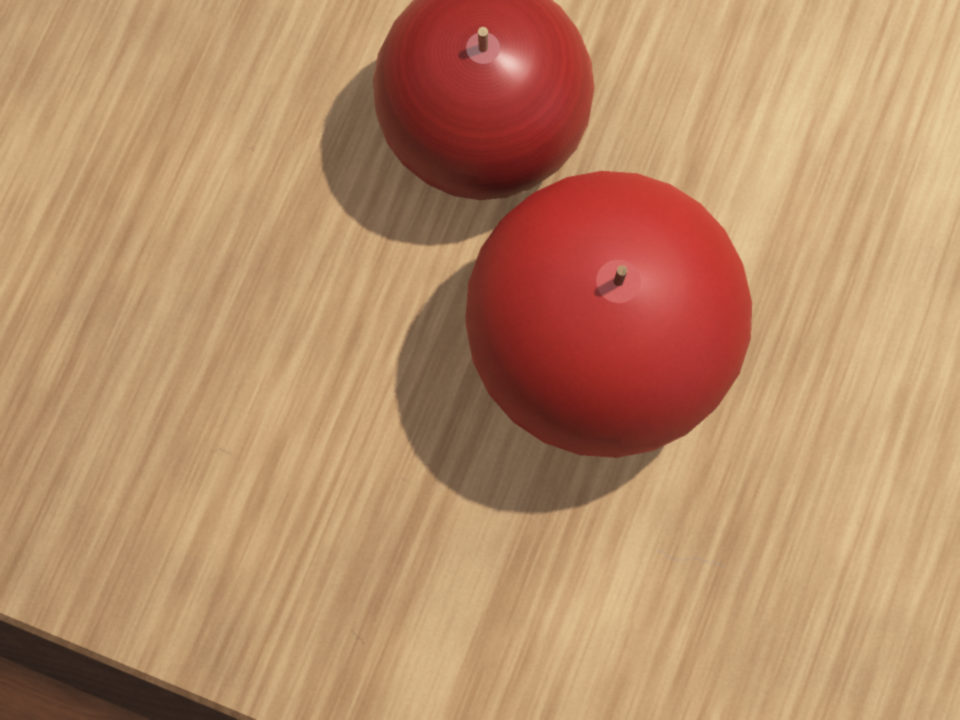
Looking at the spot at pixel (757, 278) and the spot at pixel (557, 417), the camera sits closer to the spot at pixel (557, 417).
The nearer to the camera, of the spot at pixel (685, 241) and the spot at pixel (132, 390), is the spot at pixel (685, 241).
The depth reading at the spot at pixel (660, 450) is 0.43 m.
